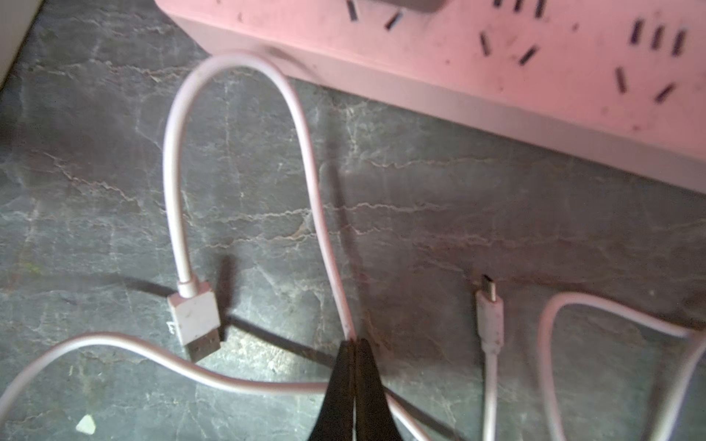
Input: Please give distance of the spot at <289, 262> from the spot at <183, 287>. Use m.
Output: 0.041 m
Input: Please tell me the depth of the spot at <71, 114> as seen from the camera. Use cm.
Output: 10.9 cm
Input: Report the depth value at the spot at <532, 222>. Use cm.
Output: 10.5 cm
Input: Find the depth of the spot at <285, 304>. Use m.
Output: 0.109 m
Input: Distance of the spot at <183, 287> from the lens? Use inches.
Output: 3.8 in
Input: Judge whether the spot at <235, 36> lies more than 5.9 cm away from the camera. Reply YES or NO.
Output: YES
